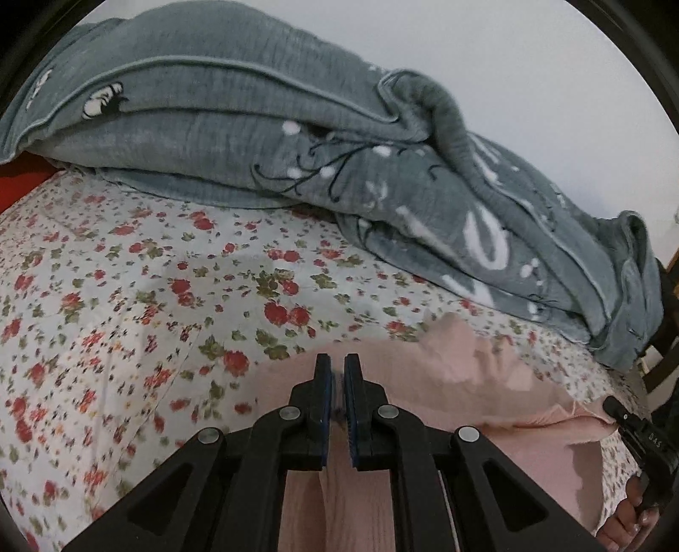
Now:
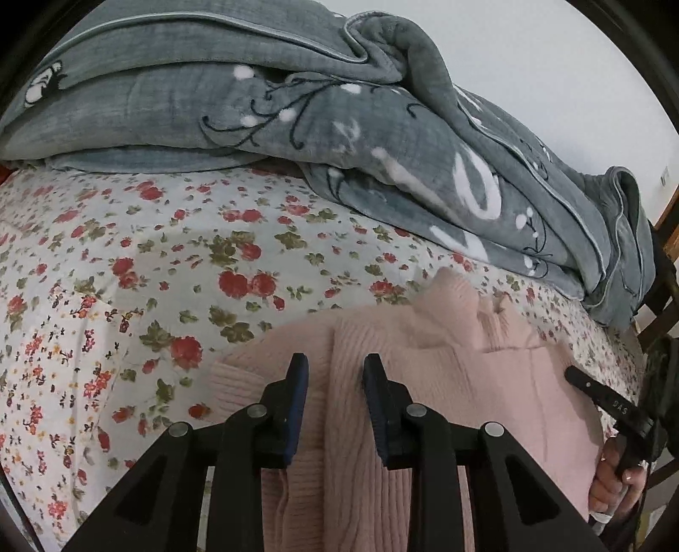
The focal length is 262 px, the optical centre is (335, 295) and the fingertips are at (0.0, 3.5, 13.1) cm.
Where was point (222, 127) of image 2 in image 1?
[271, 175]
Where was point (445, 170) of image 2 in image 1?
[458, 227]
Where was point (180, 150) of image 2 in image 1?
[231, 187]
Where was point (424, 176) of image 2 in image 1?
[440, 231]
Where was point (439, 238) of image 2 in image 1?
[450, 286]
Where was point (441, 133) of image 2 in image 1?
[457, 192]
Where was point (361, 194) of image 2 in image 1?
[385, 243]
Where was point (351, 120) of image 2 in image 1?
[380, 181]
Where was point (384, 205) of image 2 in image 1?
[404, 254]
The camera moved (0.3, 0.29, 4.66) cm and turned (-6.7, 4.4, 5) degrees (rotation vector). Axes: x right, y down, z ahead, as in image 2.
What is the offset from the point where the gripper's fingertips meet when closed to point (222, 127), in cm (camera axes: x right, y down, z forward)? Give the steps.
In image 1: (271, 175)
Lens distortion: too large to triangulate
Depth: about 18.6 cm
Right of the camera: about -10.3 cm
Down from the camera: about -15.3 cm
From the fingertips = (right, down, depth) - fingertips = (-10.3, -15.3, 18.6) - (0.0, 3.5, 13.1) = (-10.3, -18.8, 5.5) cm
Between the fingers? no
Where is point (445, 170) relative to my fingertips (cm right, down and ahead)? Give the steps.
In image 1: (458, 227)
Lens distortion: too large to triangulate
Depth: about 22.2 cm
Right of the camera: about 11.0 cm
Down from the camera: about -12.4 cm
From the fingertips = (right, down, depth) - fingertips = (11.0, -12.4, 22.2) - (0.0, 3.5, 13.1) = (11.0, -15.9, 9.1) cm
Between the fingers? no
